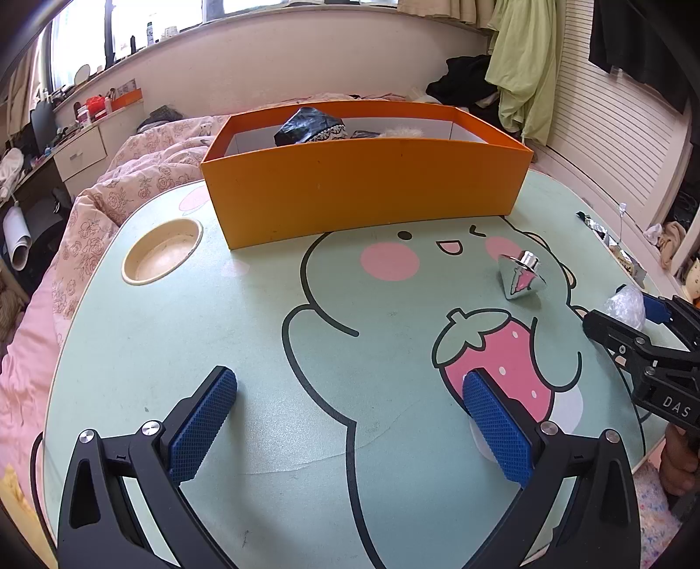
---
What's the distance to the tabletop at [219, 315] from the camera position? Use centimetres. 13.8
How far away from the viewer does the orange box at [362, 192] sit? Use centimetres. 16.3
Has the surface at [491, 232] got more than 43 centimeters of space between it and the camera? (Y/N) N
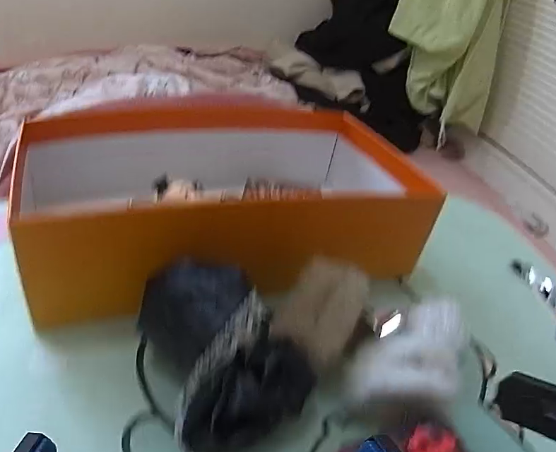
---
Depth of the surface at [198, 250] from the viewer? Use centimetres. 20.1
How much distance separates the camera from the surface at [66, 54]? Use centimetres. 122.0
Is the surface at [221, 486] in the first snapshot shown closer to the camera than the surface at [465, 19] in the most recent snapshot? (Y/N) Y
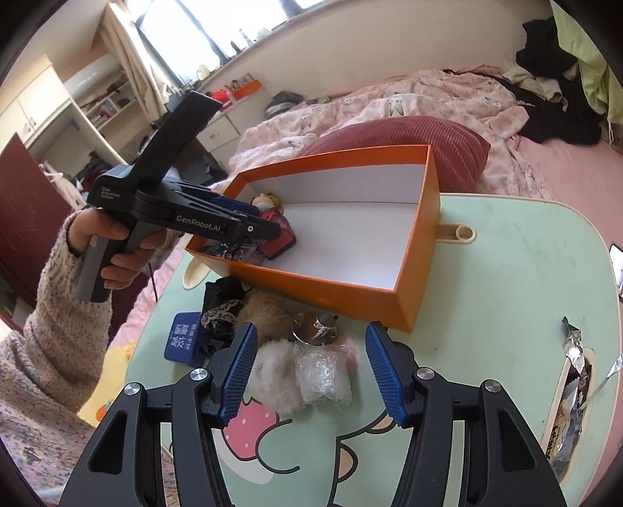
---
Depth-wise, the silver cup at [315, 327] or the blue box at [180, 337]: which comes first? silver cup
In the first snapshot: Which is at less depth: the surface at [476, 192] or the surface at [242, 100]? surface at [476, 192]
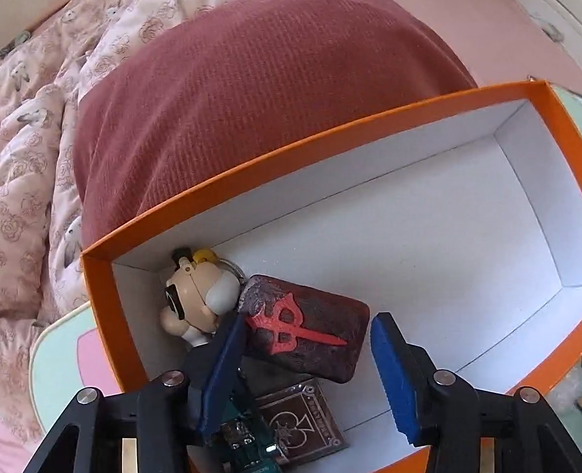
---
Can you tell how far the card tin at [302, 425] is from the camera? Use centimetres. 12.0
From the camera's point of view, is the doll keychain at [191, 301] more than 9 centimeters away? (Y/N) Y
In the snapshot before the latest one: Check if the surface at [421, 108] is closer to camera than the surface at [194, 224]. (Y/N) N
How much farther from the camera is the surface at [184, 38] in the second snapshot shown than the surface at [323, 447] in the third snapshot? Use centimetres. 121.2
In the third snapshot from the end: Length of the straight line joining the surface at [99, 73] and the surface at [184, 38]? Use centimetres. 49.1
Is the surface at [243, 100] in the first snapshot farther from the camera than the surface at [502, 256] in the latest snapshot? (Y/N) Y
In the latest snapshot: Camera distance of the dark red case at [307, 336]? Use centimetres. 12.2
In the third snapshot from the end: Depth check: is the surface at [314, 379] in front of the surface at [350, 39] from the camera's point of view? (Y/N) Y
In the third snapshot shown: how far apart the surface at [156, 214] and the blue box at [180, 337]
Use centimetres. 16.8
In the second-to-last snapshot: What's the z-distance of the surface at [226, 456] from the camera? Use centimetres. 15.3
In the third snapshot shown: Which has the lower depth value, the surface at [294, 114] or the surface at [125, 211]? surface at [125, 211]
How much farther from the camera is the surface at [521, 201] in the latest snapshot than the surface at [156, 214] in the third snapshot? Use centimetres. 2.2
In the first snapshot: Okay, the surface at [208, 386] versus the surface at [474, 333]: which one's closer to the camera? surface at [208, 386]
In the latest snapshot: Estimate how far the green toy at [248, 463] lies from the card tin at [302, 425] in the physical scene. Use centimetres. 3.2
